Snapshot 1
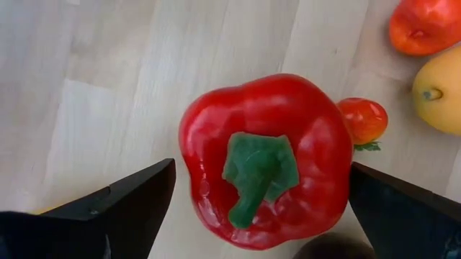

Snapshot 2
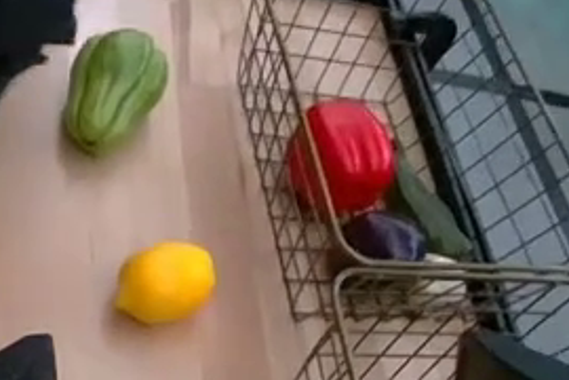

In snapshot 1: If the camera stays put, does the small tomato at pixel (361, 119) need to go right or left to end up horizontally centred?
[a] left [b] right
[a] left
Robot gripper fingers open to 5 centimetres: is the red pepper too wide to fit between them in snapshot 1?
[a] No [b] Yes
[b] Yes
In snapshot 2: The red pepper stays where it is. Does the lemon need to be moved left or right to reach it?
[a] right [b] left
[a] right
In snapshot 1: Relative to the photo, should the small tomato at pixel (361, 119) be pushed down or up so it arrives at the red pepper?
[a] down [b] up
[a] down
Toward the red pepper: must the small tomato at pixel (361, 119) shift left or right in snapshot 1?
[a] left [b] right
[a] left
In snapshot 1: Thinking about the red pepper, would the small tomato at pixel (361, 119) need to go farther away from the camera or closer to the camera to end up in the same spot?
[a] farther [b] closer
[b] closer
